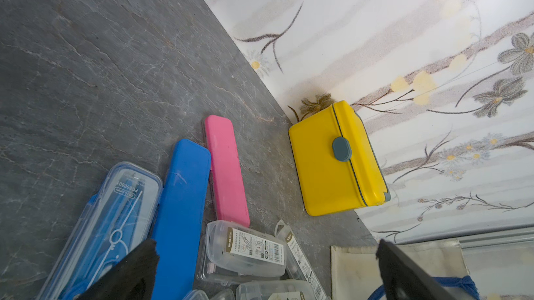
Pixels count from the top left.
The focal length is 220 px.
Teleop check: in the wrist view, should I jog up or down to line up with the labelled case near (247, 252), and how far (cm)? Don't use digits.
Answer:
down by fifteen centimetres
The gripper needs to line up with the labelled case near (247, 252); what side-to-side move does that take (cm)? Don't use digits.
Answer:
left by two centimetres
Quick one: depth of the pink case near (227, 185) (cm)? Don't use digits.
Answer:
thirty centimetres
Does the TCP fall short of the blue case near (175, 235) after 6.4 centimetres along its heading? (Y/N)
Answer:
Y
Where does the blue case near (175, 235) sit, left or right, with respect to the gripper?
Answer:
left
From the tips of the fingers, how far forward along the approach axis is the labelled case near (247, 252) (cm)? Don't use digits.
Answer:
ten centimetres
